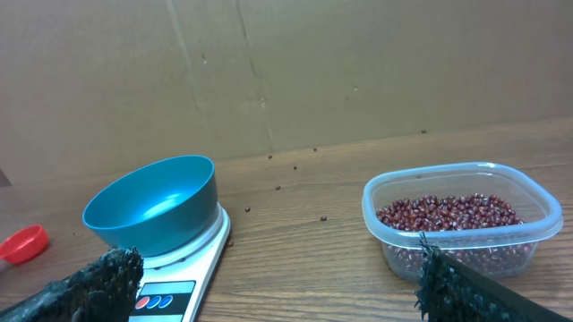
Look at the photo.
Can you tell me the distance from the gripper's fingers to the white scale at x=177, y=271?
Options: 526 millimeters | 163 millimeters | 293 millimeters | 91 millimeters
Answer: 293 millimeters
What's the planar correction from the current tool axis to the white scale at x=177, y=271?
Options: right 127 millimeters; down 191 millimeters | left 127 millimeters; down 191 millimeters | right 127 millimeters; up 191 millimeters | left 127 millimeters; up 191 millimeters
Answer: left 127 millimeters; down 191 millimeters
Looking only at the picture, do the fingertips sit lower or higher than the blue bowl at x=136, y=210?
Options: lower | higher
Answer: lower
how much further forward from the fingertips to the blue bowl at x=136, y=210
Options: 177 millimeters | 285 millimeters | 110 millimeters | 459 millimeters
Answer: 285 millimeters
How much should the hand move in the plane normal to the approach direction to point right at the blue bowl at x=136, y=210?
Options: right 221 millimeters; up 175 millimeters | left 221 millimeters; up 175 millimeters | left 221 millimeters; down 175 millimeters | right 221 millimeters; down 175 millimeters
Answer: left 221 millimeters; down 175 millimeters
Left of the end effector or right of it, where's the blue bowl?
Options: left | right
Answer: left
